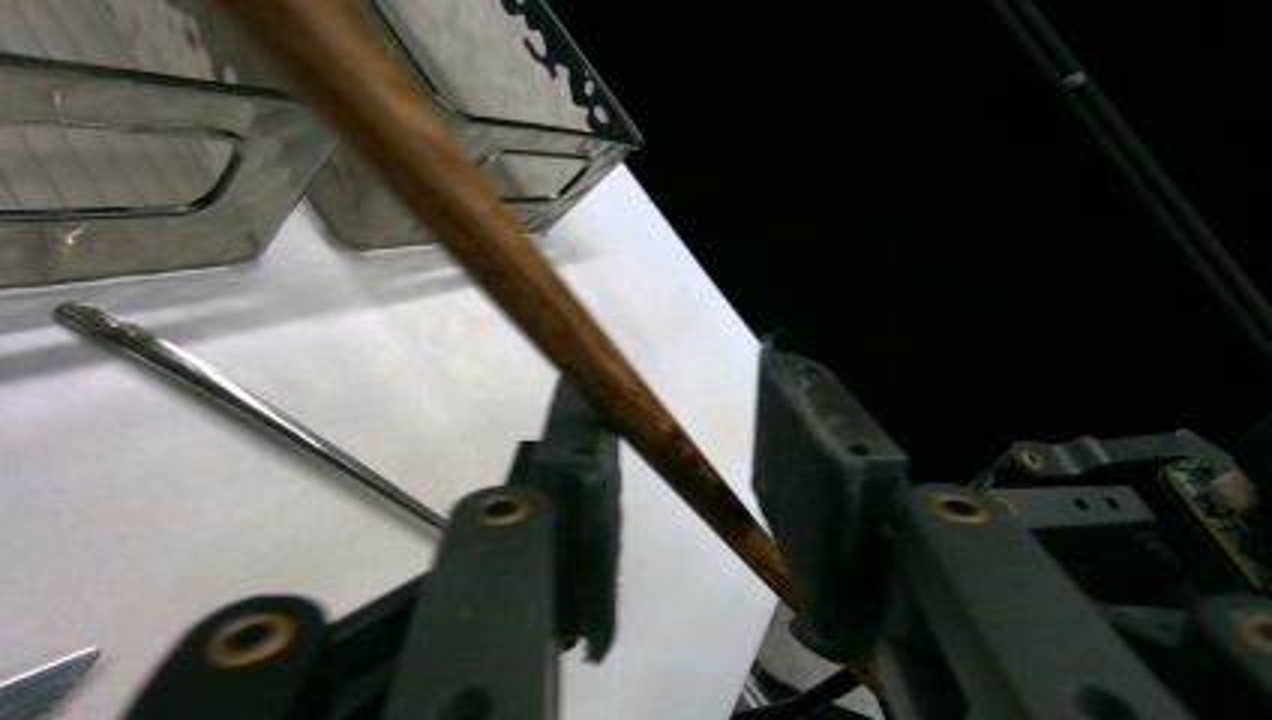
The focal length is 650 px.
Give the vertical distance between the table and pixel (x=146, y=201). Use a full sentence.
Relative to the table, the height of pixel (x=146, y=201) is 3.6 cm.

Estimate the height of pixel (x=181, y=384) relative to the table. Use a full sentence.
Pixel (x=181, y=384) is 0.0 cm above the table.

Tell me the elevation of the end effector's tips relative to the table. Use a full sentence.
The fingertips are 12.8 cm off the table.

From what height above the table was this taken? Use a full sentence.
The lens's height over the table is 18.2 cm.

